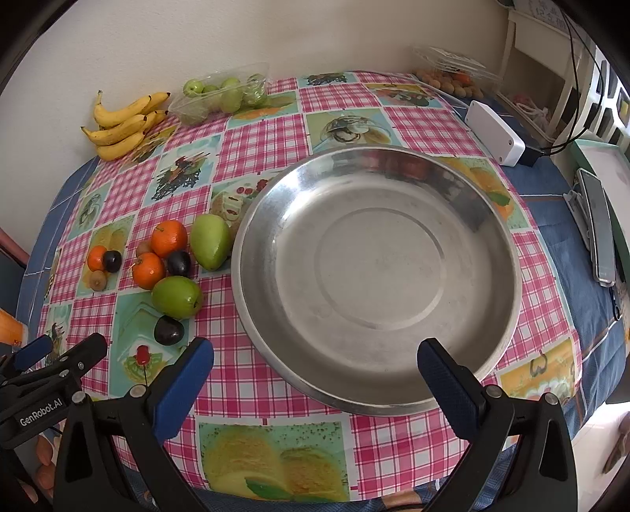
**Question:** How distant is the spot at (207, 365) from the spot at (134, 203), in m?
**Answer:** roughly 0.318 metres

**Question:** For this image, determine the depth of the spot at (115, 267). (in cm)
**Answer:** roughly 22.1 centimetres

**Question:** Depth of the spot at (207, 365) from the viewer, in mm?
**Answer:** roughly 96 millimetres

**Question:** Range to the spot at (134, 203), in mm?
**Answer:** roughly 276 millimetres

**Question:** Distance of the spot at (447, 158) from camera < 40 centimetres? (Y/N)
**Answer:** Y

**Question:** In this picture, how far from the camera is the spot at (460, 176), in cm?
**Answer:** roughly 18.7 centimetres

